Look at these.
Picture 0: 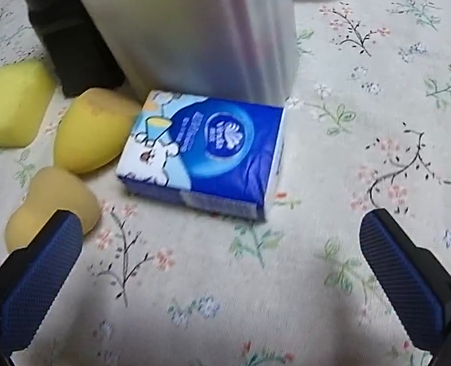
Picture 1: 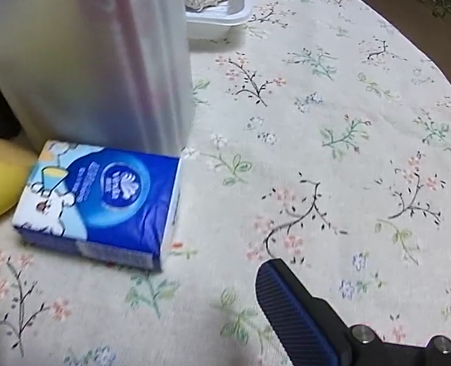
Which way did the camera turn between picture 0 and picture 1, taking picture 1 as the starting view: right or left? Left.
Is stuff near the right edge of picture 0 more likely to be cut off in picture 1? No.
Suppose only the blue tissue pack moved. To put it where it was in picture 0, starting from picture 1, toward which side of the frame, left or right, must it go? Right.
